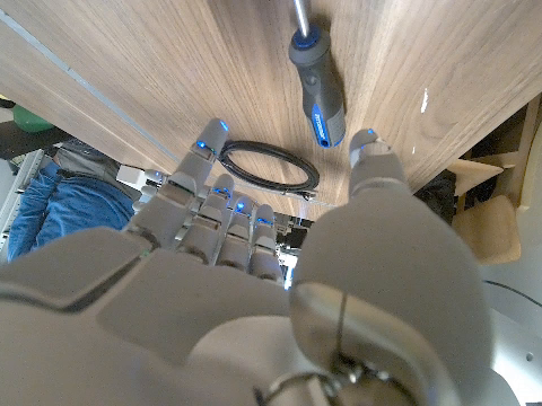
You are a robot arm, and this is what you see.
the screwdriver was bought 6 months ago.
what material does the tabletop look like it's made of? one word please wood
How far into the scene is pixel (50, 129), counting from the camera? Depth: 25.8 inches.
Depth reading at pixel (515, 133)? It's about 40.6 inches away.
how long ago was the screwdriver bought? 6 months ago
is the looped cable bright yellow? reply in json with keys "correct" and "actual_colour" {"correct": false, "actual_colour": "black"}
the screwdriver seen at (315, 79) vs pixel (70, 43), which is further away Pixel (70, 43).
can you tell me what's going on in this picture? a grey robot hand with small blue lights on its fingers is reaching over a table that has a screwdriver and a looped black cable on it.
